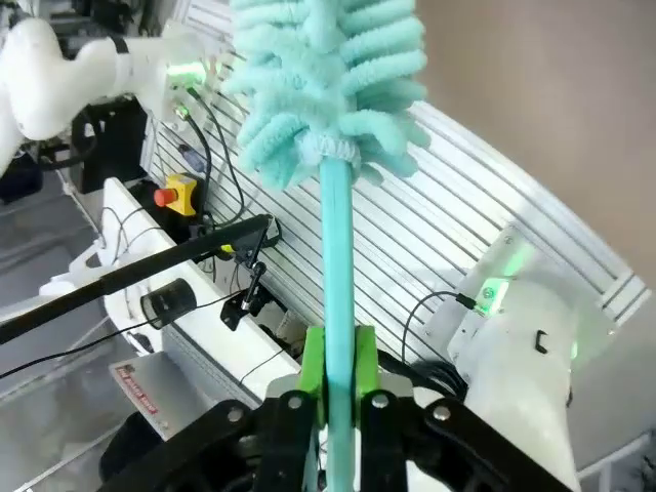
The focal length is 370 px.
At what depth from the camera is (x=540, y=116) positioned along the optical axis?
0.933ft

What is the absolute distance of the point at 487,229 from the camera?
48.3 centimetres

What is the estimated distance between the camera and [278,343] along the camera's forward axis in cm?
69.1

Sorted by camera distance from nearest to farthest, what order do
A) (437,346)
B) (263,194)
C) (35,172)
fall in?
(437,346) < (263,194) < (35,172)

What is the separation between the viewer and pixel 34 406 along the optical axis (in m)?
2.038

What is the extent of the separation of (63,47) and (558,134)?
219.8cm

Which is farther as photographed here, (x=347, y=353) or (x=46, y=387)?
(x=46, y=387)

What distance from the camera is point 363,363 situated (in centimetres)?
11.6

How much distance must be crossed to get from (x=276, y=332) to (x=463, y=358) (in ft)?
1.300

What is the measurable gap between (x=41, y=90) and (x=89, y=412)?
2.941 metres

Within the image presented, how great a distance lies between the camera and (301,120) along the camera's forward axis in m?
0.107

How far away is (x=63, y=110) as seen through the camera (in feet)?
1.428

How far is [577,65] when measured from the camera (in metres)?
0.246

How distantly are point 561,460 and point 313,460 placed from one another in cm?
26.4

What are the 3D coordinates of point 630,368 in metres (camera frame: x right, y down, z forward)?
(1.104, 0.421, 0.972)

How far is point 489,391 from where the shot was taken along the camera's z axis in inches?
12.04

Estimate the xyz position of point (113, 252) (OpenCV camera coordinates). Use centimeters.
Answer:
(-58.6, 0.0, 89.6)

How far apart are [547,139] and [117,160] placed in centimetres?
218.2

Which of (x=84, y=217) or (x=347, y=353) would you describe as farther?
(x=84, y=217)

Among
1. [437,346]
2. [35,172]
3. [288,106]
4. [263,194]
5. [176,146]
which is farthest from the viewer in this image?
[35,172]

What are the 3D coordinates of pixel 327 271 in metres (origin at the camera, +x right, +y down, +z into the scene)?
(0.000, 0.006, 0.114)

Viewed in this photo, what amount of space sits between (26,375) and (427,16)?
11.191 ft

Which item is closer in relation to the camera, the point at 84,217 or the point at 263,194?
the point at 263,194
